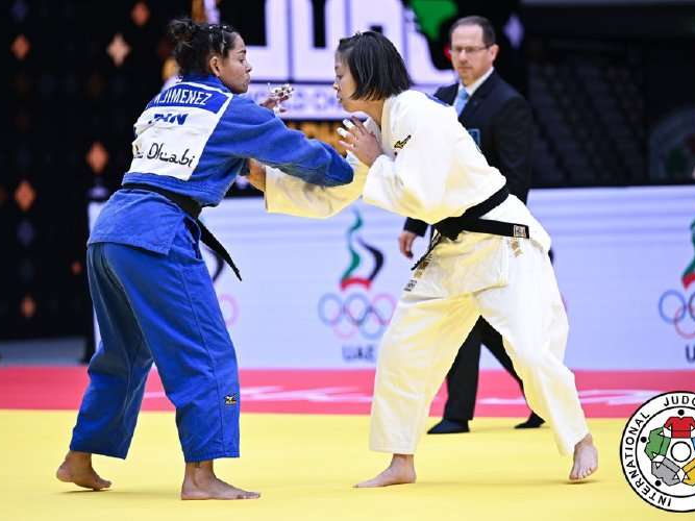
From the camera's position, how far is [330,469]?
376 inches

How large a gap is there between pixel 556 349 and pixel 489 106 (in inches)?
119

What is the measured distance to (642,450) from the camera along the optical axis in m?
7.17

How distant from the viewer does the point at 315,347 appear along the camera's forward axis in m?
16.6

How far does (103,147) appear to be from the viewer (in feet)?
73.3

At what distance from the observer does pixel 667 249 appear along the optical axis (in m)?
15.7

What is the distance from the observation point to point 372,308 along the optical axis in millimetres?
16322

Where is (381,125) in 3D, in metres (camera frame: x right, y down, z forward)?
(0.11, -0.42, 8.81)

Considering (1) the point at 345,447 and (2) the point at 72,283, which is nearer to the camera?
(1) the point at 345,447

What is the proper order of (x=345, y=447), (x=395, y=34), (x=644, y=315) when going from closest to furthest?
1. (x=345, y=447)
2. (x=644, y=315)
3. (x=395, y=34)

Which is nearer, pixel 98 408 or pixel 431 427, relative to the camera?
pixel 98 408

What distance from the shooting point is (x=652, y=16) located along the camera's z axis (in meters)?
30.4

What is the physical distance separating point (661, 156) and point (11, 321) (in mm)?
11107

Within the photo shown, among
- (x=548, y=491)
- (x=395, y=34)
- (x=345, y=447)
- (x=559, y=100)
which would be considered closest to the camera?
(x=548, y=491)

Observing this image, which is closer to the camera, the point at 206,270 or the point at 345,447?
the point at 206,270

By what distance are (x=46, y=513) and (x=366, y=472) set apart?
176 cm

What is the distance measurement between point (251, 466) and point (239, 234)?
707 cm

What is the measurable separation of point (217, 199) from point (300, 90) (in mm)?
11529

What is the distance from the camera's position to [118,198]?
27.8ft

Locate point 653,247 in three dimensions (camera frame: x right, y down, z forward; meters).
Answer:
(1.70, -0.07, 15.73)

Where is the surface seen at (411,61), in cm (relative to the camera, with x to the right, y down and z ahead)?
(45, -142, 2026)

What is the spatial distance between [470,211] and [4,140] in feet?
47.4

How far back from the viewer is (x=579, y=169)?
29824 mm
